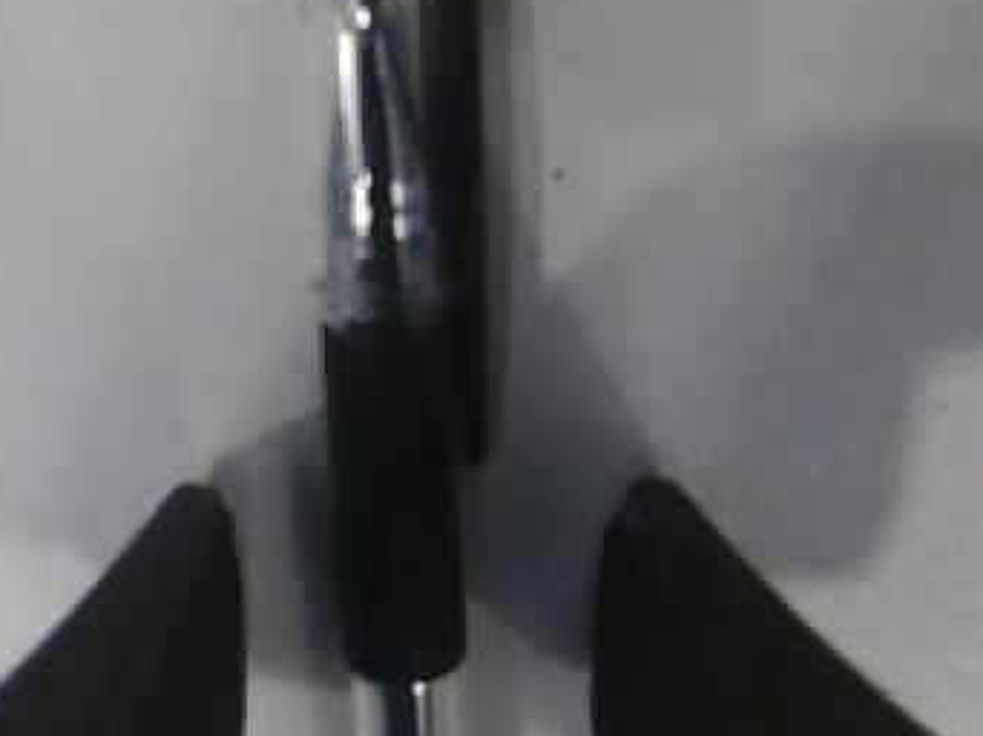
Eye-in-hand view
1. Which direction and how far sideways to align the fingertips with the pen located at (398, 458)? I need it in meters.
left 0.001
